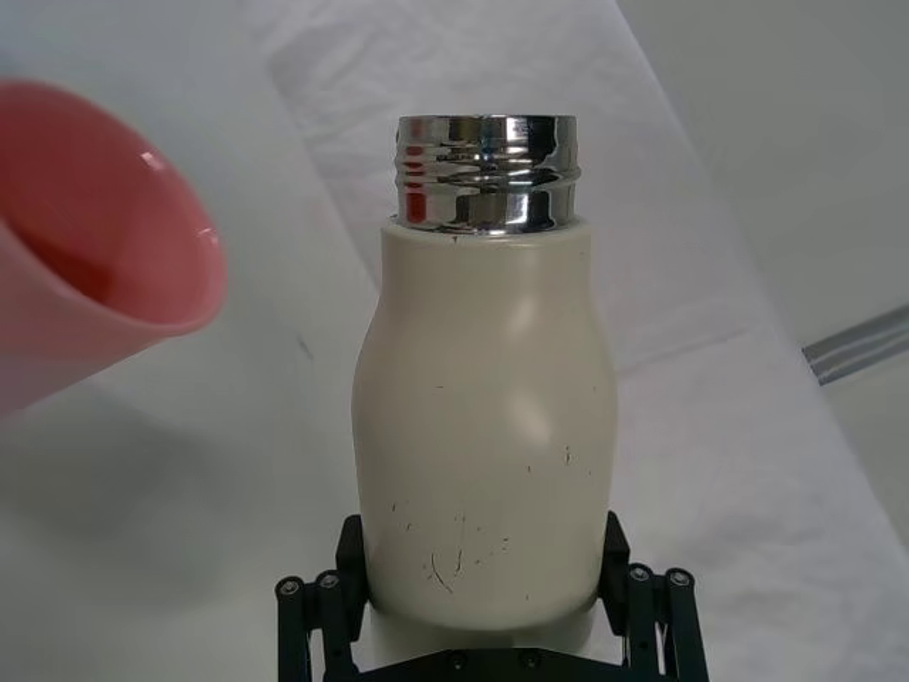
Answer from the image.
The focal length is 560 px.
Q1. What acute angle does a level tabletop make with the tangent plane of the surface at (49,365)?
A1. 82°.

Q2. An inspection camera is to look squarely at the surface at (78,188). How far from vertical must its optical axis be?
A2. 77°.

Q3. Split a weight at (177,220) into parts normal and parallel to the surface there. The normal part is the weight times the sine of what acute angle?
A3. 16°.

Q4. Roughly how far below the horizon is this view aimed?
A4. 16°.

